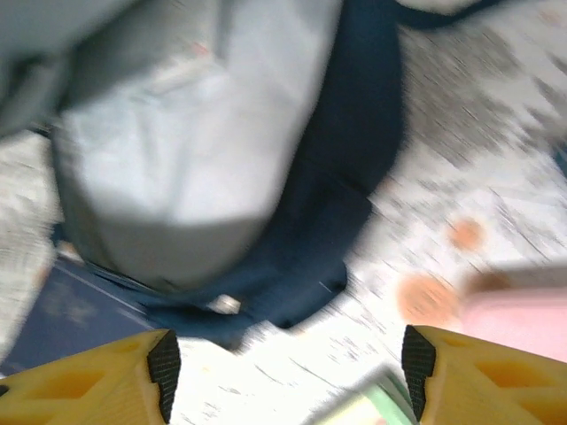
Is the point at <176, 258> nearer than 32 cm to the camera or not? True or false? True.
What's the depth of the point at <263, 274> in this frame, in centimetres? Around 21.0 cm.
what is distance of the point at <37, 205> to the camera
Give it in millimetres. Estimated at 425 mm.
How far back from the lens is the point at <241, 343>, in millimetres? The point at <241, 343> sits about 292 mm away.
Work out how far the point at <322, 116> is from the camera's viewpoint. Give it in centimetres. The point at <322, 116> sits about 21.3 cm away.
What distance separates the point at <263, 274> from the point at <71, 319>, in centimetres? 27.0 cm or so.
